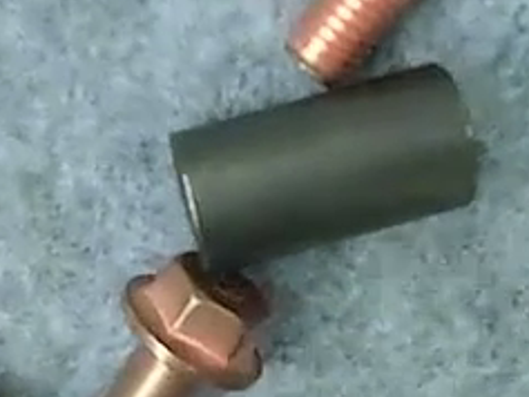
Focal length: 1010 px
Now find how far the dark sleeve at (x=326, y=166) is from the copper bolt at (x=186, y=333).
Answer: 26 mm
The dark sleeve less wide than 28 mm?
Answer: Yes
What is the depth value of the copper bolt?
Answer: 122 mm
Along its longest axis, how long is the dark sleeve?
Answer: 34 mm
